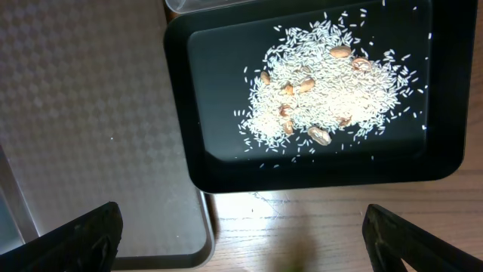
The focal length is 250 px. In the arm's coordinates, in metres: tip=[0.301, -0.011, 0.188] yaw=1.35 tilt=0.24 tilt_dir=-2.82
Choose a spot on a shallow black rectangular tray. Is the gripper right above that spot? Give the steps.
Shallow black rectangular tray: at (207, 154)
Going straight down, the gripper lands at: (261, 127)
Offset right in the image ≈ -0.065 m
Offset up in the image ≈ -0.037 m
Image right, in the arm's axes = (cos(yaw), sin(yaw)) = (cos(1.35), sin(1.35)) = (0.219, 0.976)
Image up, in the arm's axes = (-sin(yaw), cos(yaw)) = (-0.976, 0.219)
Move = offset right × image right + offset up × image up = -0.065 × (0.219, 0.976) + (-0.037) × (-0.976, 0.219) = (0.022, -0.072) m
Goal = tip + move = (0.301, -0.011) + (0.022, -0.072) = (0.323, -0.083) m
Length of the move = √(0.022² + (-0.072)²) = 0.075 m
Lined up (within 0.02 m)? 0.075 ≥ 0.02, so no
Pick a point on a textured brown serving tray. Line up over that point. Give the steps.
Textured brown serving tray: at (91, 98)
Going straight down, the gripper lands at: (261, 127)
Offset right in the image ≈ -0.213 m
Offset up in the image ≈ 0.030 m
Image right, in the arm's axes = (cos(yaw), sin(yaw)) = (cos(1.35), sin(1.35)) = (0.219, 0.976)
Image up, in the arm's axes = (-sin(yaw), cos(yaw)) = (-0.976, 0.219)
Move = offset right × image right + offset up × image up = -0.213 × (0.219, 0.976) + 0.030 × (-0.976, 0.219) = (-0.076, -0.201) m
Goal = tip + move = (0.301, -0.011) + (-0.076, -0.201) = (0.225, -0.212) m
Length of the move = √((-0.076)² + (-0.201)²) = 0.215 m
Lined up before the move (within 0.02 m)? 0.215 ≥ 0.02, so no
